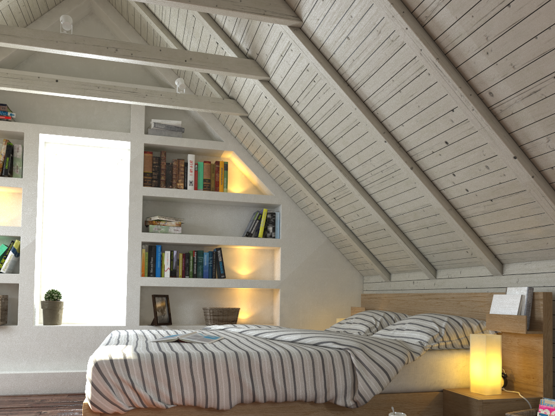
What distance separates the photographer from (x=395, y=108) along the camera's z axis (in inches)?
92.2

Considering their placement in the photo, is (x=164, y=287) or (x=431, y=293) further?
(x=164, y=287)

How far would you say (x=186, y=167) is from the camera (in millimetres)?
3979

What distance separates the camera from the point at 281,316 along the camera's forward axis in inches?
155

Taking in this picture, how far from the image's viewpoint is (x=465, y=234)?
8.32ft

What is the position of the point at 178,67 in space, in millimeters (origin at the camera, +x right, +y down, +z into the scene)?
(-520, -733, 2886)

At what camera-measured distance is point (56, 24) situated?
3906mm

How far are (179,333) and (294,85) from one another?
146 centimetres

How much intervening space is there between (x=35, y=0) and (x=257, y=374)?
302 centimetres

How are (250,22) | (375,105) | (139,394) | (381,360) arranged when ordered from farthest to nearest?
1. (250,22)
2. (375,105)
3. (381,360)
4. (139,394)

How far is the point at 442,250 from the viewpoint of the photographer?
2.90 meters

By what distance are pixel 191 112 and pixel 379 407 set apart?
2.75m

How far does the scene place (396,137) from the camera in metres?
2.49

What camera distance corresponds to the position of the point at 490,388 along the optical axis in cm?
208

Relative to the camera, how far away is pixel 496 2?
5.35 feet

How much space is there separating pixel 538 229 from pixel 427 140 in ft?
1.97

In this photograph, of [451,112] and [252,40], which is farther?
[252,40]

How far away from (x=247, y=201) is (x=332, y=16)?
1972 millimetres

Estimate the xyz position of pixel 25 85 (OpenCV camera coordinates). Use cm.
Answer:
(-149, -72, 324)

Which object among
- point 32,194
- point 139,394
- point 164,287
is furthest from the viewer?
point 164,287

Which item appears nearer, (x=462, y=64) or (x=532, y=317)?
(x=462, y=64)

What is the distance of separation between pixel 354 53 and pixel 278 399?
4.82 ft

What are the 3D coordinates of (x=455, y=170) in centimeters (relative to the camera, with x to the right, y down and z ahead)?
(78, -16, 232)
